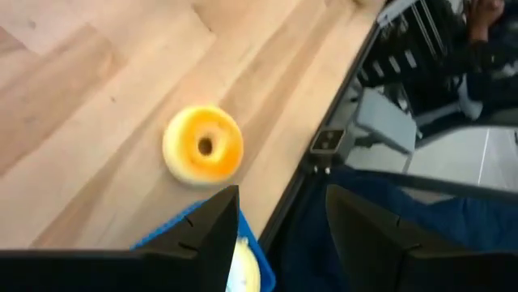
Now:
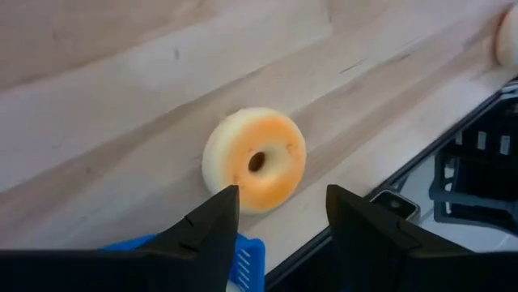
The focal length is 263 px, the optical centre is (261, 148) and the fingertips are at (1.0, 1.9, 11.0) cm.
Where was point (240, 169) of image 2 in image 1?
[194, 155]
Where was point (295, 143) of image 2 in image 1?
[223, 120]
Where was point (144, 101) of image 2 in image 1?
[105, 140]
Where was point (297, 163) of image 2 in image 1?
[232, 133]
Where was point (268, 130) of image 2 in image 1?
[200, 121]
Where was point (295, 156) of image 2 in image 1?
[228, 128]
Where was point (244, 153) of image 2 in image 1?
[191, 144]
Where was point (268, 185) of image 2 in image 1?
[221, 157]
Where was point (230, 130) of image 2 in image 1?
[174, 133]
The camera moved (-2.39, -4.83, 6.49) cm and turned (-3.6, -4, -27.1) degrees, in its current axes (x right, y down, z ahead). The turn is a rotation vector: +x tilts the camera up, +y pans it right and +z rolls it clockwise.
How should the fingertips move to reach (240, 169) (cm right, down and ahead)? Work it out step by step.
Match in image 1: (194, 155)
Lens distortion: small
Without the rotation = (194, 155) rotated by (3.6, 4, 27.1) degrees = (220, 112)
Parallax in y = 112 - 169 = -57 px
Pixels from centre = 112 - 148 = -36 px
Depth = (focal length · move down - pixels from centre · move ahead) / parallax = (263 · (-4.83) - (-36) · 6.49) / (-57) = (-1270.29 - (-233.64)) / (-57) = -1036.65 / (-57) = 18.2 cm
Right of the camera = (x - centre x) · depth / focal length = (240 - 261) · 18.2 / 263 = -1.5 cm
Down from the camera = (y - centre y) · depth / focal length = (169 - 148) · 18.2 / 263 = 1.5 cm
From the fingertips = (right, down, depth) - fingertips = (-1.5, 1.5, 18.2) - (1.0, 1.9, 11.0) = (-2.5, -0.4, 7.2) cm
Between the fingers? no
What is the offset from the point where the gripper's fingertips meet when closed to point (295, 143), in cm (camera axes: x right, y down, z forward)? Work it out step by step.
Match in image 1: (223, 120)
Lens distortion: small
Without the rotation = (223, 120) rotated by (3.6, 4, 27.1) degrees = (261, 94)
Parallax in y = 94 - 143 = -49 px
Pixels from centre = 94 - 148 = -54 px
Depth = (focal length · move down - pixels from centre · move ahead) / parallax = (263 · (-4.83) - (-54) · 6.49) / (-49) = (-1270.29 - (-350.46)) / (-49) = -919.83 / (-49) = 18.8 cm
Right of the camera = (x - centre x) · depth / focal length = (295 - 261) · 18.8 / 263 = 2.4 cm
Down from the camera = (y - centre y) · depth / focal length = (143 - 148) · 18.8 / 263 = -0.4 cm
From the fingertips = (right, down, depth) - fingertips = (2.4, -0.4, 18.8) - (1.0, 1.9, 11.0) = (1.4, -2.3, 7.8) cm
Between the fingers? no
